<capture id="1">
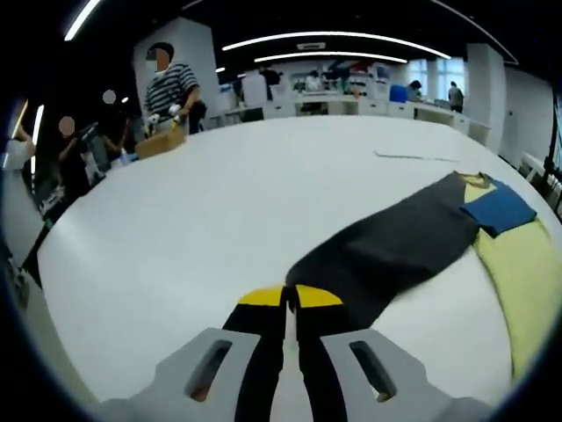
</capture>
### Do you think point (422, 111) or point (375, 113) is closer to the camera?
point (375, 113)

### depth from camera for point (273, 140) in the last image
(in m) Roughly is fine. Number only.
0.6

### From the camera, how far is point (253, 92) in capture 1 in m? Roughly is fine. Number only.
1.9

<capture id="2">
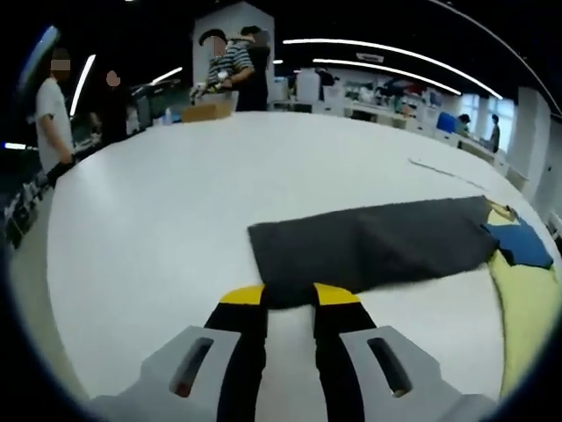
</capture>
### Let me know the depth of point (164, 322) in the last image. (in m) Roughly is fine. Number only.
0.1

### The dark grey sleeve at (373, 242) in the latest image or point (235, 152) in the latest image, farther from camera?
point (235, 152) in the latest image

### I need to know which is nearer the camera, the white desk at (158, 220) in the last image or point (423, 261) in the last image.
point (423, 261) in the last image

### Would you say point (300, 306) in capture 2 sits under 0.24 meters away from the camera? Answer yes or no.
yes

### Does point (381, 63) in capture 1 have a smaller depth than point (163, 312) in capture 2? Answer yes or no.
no

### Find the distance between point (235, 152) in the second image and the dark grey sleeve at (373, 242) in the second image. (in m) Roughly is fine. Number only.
0.3

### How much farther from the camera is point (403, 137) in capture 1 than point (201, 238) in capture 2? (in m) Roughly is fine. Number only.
0.4

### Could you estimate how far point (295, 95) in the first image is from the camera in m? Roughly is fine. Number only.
2.0

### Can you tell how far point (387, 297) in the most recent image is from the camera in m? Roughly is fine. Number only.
0.1

